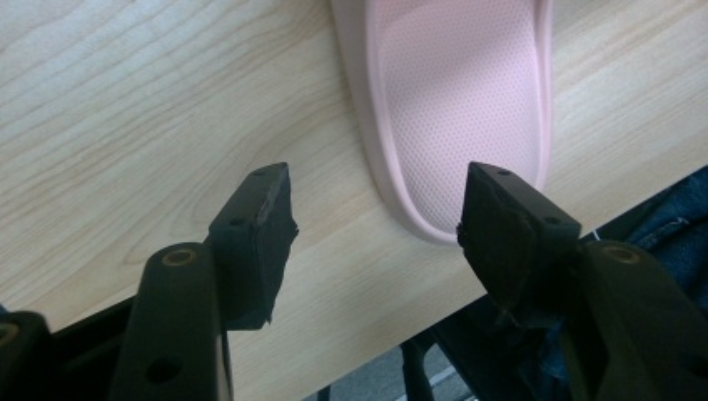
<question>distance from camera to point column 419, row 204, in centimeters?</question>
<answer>20.1</answer>
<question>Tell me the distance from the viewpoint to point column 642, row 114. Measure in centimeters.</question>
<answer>20.0</answer>
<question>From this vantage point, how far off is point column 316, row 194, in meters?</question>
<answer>0.197</answer>
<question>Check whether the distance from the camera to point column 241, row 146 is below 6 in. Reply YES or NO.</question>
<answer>NO</answer>
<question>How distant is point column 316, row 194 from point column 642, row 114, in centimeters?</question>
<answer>18.6</answer>
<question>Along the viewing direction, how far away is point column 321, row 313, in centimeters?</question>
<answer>21.4</answer>
